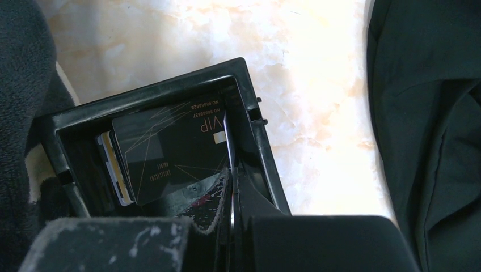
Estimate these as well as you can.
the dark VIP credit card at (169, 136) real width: 6.8 centimetres
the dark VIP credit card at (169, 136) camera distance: 16.3 centimetres
